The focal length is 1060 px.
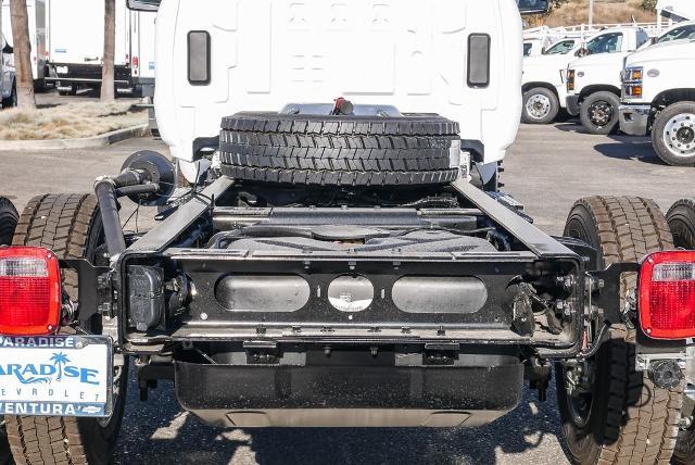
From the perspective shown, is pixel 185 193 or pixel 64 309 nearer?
pixel 64 309

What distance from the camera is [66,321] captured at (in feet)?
10.7

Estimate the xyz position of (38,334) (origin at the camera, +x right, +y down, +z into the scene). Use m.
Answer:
(-0.93, 0.31, 3.21)

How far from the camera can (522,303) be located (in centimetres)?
332

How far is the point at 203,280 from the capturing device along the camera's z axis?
3.32 meters

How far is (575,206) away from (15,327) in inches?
90.3

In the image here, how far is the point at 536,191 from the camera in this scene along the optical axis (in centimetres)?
1245

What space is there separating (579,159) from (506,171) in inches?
103

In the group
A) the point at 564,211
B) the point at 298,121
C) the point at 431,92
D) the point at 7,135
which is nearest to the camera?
the point at 298,121

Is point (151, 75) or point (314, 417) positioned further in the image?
point (151, 75)

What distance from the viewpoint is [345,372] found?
10.6ft

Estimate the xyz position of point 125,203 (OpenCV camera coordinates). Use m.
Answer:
(-2.27, -0.29, 10.87)

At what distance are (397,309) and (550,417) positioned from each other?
6.15ft

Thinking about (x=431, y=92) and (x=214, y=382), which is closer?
(x=214, y=382)

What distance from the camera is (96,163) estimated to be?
14.7 meters

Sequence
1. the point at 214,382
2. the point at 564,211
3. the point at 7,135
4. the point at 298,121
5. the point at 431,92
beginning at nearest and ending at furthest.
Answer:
the point at 214,382 → the point at 298,121 → the point at 431,92 → the point at 564,211 → the point at 7,135

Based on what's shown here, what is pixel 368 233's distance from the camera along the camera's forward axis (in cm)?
395

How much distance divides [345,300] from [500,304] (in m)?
0.49

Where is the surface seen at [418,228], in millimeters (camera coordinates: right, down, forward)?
(275, -15, 4117)

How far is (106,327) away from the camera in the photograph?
10.7ft

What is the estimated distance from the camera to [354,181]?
425 centimetres

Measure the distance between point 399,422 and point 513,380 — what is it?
0.38 m

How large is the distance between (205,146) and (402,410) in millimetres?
2902
